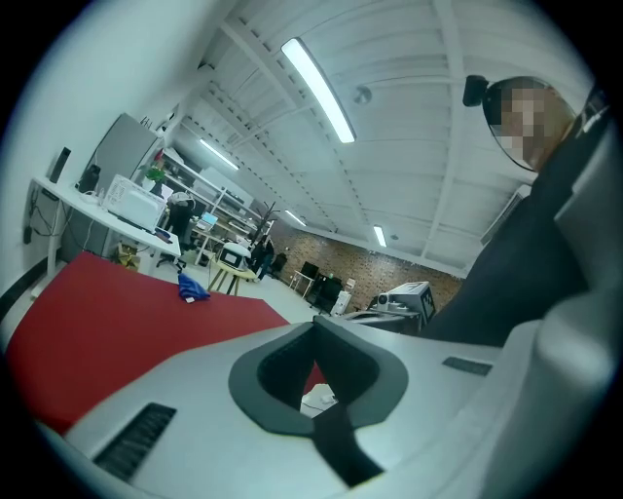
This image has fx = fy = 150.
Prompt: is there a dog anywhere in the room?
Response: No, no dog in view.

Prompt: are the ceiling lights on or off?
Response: They're on.

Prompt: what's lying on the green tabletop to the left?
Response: The tabletop is red, not green; a crumpled blue cloth is on it.

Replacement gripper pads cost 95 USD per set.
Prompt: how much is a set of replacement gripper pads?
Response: 95 USD

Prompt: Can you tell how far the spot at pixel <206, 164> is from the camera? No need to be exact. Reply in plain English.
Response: From the lens, the spot at pixel <206, 164> is about 3.8 m away.

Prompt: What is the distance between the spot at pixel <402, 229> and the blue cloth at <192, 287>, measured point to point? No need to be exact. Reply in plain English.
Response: The distance from the spot at pixel <402, 229> to the blue cloth at <192, 287> is 4.2 m.

